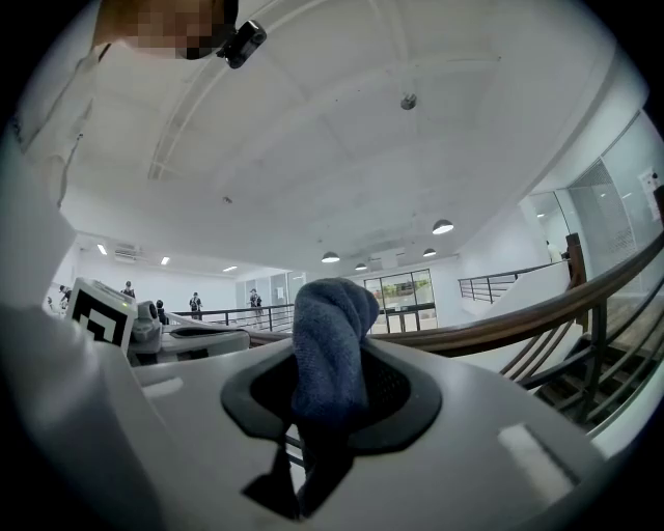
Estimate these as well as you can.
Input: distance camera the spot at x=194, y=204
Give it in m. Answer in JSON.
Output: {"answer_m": 2.46}
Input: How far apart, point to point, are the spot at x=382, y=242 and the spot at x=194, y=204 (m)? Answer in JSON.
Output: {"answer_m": 6.58}
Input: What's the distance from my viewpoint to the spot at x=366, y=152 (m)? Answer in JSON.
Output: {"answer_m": 2.62}
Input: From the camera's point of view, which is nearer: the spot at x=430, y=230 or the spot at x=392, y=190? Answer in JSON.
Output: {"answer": "spot at x=392, y=190"}
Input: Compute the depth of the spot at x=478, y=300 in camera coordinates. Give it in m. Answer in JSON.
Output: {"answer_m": 4.20}
